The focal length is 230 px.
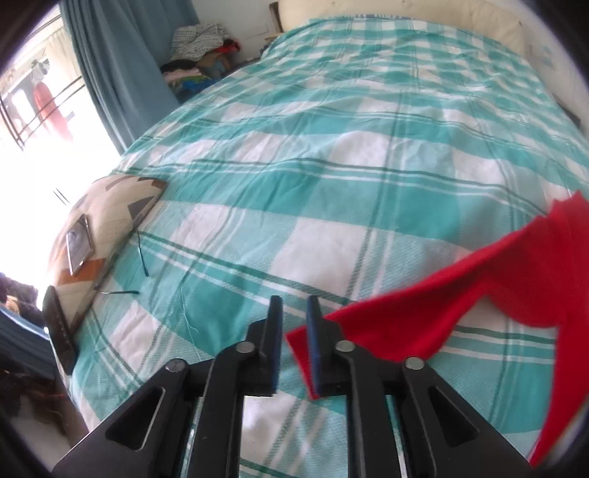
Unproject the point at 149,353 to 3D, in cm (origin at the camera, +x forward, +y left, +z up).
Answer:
(19.9, 16.1, -12.3)

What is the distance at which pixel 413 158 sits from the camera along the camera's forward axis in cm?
25.0

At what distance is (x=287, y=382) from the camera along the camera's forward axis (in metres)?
0.162

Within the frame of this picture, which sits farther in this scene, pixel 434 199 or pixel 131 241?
pixel 131 241

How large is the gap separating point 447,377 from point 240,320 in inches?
7.64

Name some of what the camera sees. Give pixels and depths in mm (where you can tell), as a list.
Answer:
- phone [79, 246]
- patterned cushion [103, 228]: 320 mm
- curtain [122, 74]

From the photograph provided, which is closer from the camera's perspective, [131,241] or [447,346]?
[447,346]

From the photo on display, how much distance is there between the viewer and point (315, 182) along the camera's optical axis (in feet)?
0.902

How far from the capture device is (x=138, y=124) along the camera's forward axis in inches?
44.73

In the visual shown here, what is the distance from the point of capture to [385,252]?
198 millimetres

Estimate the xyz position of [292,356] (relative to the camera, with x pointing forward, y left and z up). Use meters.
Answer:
(0.173, -0.001, -0.093)

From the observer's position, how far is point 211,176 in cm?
35.8

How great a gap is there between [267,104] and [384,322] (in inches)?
21.13

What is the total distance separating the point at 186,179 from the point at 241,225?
0.207m

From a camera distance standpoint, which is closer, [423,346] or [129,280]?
[423,346]

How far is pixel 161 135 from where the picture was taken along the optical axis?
0.578 metres

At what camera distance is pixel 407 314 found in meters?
0.149

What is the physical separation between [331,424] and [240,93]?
79.6 centimetres
